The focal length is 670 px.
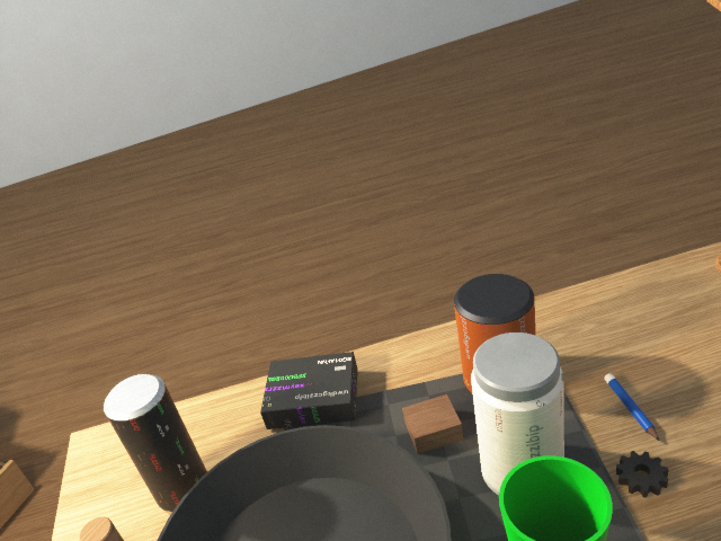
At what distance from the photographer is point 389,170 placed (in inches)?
110.48

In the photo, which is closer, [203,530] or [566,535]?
[566,535]

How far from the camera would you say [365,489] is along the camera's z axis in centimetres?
59.7

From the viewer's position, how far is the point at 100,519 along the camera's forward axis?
0.528m

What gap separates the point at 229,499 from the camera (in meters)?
0.597

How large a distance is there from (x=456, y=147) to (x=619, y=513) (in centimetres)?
245.5

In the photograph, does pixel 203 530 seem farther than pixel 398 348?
No

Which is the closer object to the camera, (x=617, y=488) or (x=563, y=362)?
(x=617, y=488)

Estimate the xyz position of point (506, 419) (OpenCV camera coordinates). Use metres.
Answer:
(0.110, 0.113, 0.502)

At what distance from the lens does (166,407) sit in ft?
1.859

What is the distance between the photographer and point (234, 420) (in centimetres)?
70.5

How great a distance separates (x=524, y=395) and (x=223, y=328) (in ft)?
5.668

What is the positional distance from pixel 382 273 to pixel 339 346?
36.3cm

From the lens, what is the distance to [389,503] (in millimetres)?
581

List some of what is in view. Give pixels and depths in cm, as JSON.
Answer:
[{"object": "pen", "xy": [631, 406], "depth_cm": 61.8}, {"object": "gear", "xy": [640, 481], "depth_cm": 55.3}, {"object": "box", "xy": [310, 391], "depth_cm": 67.8}, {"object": "jar", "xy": [517, 402], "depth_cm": 49.4}]

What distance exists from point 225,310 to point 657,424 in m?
1.744

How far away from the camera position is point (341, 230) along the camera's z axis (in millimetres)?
2480

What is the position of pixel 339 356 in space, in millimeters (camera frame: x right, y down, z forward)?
(-22, 92, 713)
